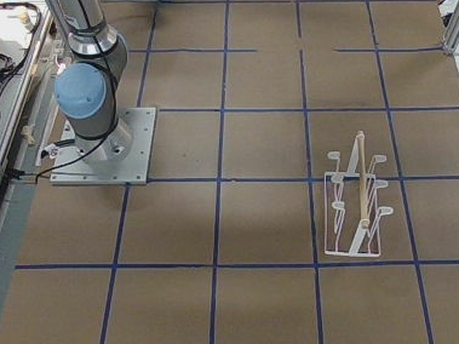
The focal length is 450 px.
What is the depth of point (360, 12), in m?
1.507
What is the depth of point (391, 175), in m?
1.185
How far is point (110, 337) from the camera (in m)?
0.981
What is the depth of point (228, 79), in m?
1.356
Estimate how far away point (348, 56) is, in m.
1.402
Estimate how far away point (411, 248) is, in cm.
108.1
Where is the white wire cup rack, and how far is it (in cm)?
(351, 195), 114.3 cm
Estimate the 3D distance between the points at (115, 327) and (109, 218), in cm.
27.8
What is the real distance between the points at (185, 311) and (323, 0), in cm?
115.2
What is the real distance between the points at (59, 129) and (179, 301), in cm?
62.5
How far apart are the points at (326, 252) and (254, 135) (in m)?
0.399
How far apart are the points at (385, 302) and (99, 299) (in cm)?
65.3
